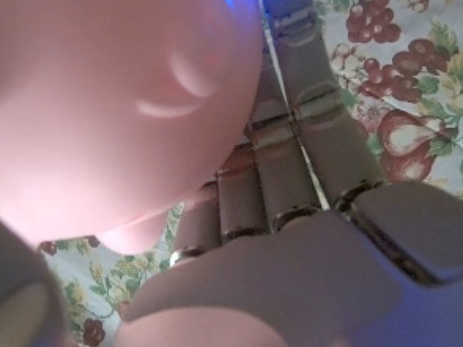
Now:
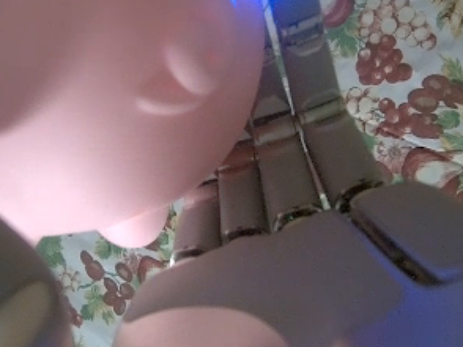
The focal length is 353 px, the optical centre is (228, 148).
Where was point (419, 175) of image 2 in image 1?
[393, 137]
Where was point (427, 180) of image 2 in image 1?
[399, 142]
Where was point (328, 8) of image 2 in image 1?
out of view
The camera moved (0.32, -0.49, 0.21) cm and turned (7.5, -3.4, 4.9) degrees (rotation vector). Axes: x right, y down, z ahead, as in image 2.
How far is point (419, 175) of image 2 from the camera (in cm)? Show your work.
In image 1: (393, 137)
Lens distortion: small
With the camera's turn undone = (393, 137) rotated by (-7.5, 3.4, -4.9) degrees = (420, 168)
Disparity in y = 168 - 175 = -7 px, too small to triangulate
Depth ≈ 42.1 cm
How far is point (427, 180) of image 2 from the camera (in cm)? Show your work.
In image 1: (399, 142)
Lens distortion: small
With the camera's turn undone = (399, 142) rotated by (-7.5, 3.4, -4.9) degrees = (427, 173)
Disparity in y = 173 - 180 = -7 px, too small to triangulate
Depth ≈ 41.8 cm
